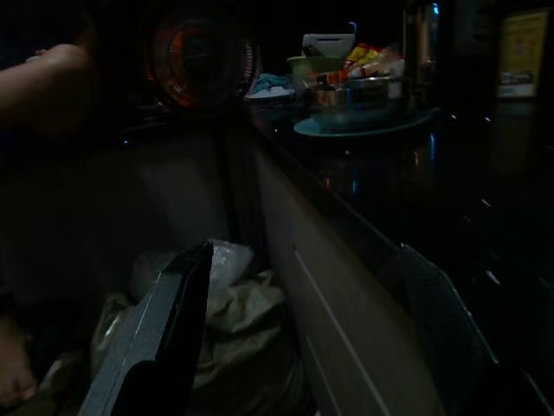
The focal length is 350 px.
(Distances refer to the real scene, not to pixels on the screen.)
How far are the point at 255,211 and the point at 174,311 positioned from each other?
1.057 meters

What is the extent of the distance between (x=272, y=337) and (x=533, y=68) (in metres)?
0.771

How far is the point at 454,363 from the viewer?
0.076 m

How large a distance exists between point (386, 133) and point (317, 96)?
0.380 feet

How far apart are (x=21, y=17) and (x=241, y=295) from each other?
2.999 ft

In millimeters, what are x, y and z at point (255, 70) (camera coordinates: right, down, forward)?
(-54, -355, 958)

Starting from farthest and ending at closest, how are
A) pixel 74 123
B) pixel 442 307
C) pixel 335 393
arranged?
pixel 74 123, pixel 335 393, pixel 442 307

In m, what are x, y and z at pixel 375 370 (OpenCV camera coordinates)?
(0.102, 0.174, 0.356)

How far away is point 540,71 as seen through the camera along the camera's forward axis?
22.94 inches

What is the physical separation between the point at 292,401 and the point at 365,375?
0.587 m

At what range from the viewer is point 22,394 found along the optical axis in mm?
710

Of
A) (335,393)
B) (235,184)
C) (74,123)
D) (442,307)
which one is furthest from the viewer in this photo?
(235,184)

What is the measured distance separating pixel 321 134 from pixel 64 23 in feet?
2.734

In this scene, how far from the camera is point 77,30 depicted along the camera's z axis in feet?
3.055

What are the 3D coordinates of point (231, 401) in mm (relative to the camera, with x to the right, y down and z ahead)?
(-104, 473, 818)

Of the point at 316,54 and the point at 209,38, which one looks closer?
the point at 209,38

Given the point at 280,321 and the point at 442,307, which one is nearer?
the point at 442,307

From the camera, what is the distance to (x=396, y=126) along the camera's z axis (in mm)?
506

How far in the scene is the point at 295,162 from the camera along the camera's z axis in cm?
45.1

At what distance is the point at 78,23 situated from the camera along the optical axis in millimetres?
918

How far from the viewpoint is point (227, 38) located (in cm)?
95.0

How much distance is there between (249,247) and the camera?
1.148m

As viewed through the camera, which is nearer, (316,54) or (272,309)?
(272,309)
